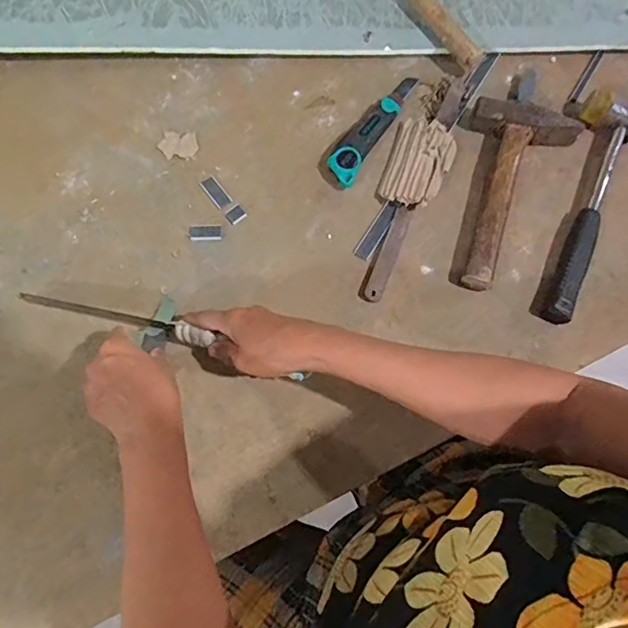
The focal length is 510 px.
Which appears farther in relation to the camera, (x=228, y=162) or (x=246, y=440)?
(x=228, y=162)

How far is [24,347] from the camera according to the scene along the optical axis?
533mm

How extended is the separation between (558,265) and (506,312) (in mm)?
76

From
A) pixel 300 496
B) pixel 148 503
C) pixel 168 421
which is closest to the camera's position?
pixel 148 503

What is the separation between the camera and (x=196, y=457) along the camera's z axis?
49.9 centimetres

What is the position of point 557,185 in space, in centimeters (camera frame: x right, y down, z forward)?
(28.5, -15.1, 60.2)

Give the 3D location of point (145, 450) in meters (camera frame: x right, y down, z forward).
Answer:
(-0.126, 0.101, 0.383)

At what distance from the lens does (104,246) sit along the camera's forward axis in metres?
0.567

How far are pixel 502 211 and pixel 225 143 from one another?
1.086ft

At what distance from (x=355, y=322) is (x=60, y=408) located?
0.312 metres

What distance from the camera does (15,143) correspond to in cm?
60.4

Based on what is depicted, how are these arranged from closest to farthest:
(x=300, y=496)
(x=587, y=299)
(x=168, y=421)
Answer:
(x=168, y=421) → (x=300, y=496) → (x=587, y=299)

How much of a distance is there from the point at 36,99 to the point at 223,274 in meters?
0.324

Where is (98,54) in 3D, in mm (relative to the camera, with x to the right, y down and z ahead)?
(-267, -321, 636)

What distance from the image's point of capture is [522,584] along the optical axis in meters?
0.240

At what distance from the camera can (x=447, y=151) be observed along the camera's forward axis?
59.3 cm

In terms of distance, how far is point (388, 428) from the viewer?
1.684ft

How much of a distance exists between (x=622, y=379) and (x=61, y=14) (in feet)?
4.046

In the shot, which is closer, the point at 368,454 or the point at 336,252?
the point at 368,454

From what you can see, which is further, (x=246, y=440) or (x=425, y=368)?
(x=246, y=440)

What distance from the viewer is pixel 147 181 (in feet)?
1.954

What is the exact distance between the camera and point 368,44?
0.650 m

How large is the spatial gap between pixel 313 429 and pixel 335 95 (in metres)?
0.403
